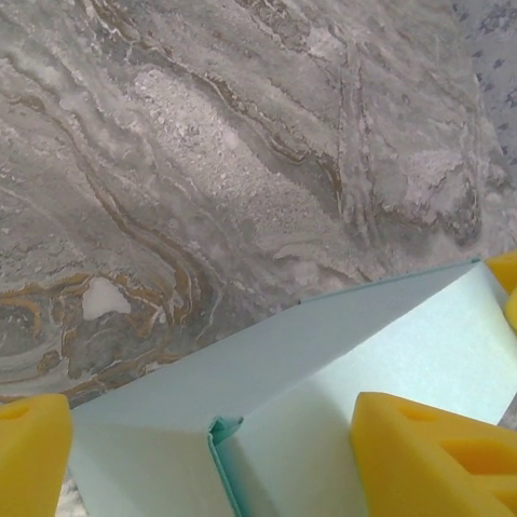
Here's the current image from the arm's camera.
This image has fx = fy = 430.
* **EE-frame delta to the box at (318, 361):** 3cm right, 0cm up, 2cm forward.
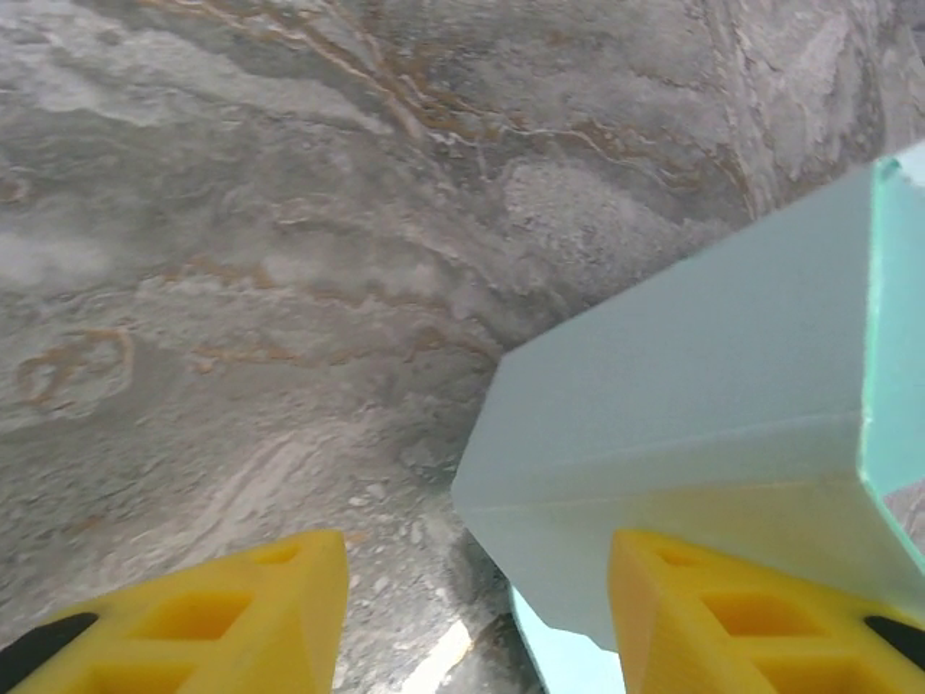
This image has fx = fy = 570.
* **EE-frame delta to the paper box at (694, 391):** 3cm right, 3cm up, 1cm forward.
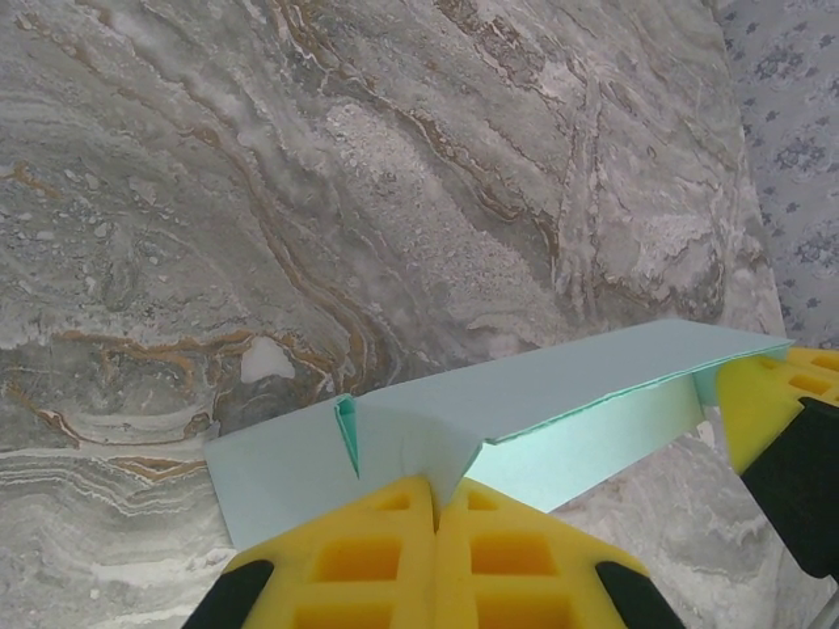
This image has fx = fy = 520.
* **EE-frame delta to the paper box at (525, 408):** 2cm right, 1cm up, 1cm forward.
